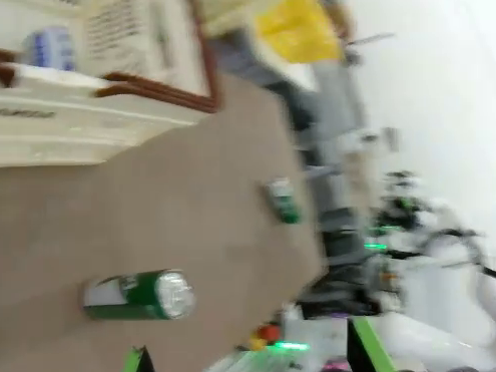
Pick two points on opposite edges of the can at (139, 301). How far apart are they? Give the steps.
Physical size: about 4.9 cm
Edge pixels: (139, 273), (139, 319)
Size in pixels = 319 - 273 = 46 px
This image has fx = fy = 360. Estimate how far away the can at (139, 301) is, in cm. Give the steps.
Depth = focal length * physical size / size in pixels = 360 * 4.9 / 46 = 38.3 cm
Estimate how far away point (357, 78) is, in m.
3.46
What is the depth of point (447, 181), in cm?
315.5
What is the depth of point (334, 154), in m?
3.20
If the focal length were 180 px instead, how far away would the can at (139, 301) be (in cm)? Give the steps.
Depth = focal length * physical size / size in pixels = 180 * 4.9 / 46 = 19.2 cm
